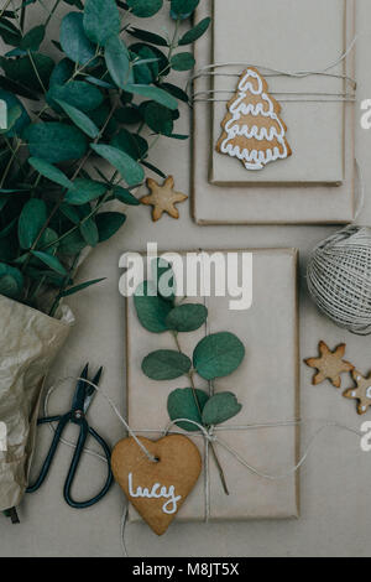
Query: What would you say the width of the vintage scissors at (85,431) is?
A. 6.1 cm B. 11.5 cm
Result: A
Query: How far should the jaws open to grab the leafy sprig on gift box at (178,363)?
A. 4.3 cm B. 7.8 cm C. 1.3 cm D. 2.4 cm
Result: B
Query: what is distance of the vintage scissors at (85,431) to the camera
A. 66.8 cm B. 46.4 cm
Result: A
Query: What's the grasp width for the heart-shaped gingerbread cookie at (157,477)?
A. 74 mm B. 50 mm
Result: A
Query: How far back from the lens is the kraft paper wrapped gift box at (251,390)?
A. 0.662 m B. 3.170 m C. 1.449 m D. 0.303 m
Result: A
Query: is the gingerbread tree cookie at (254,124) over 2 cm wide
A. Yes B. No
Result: A
